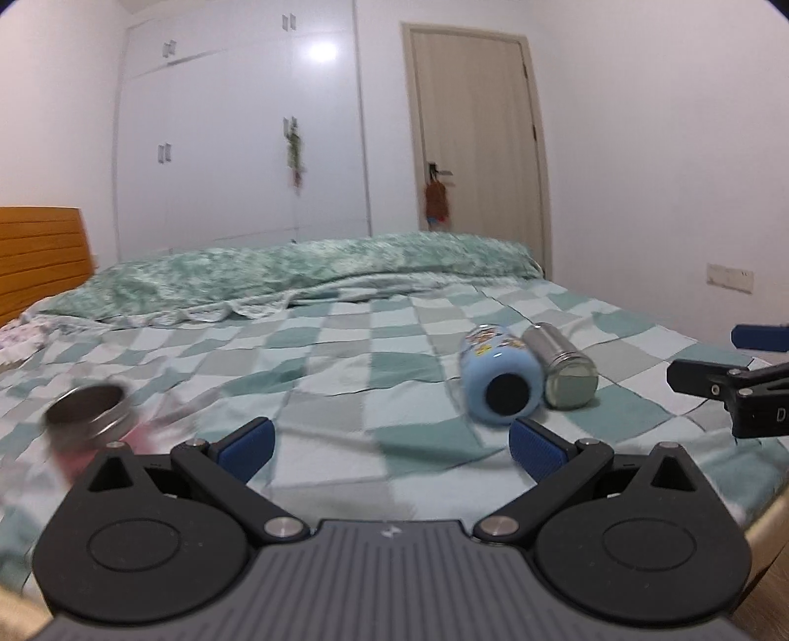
A vertical partition drawn in the image halfway between the steel cup at (x=564, y=368) and the pink cup at (x=89, y=424) splits the picture in two. Which part holds the steel cup at (x=564, y=368): left or right? Format: JSON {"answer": "right"}
Viewed from the camera, which direction does the steel cup at (x=564, y=368) move if it trades places with the pink cup at (x=89, y=424): left or right? Format: JSON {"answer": "left"}
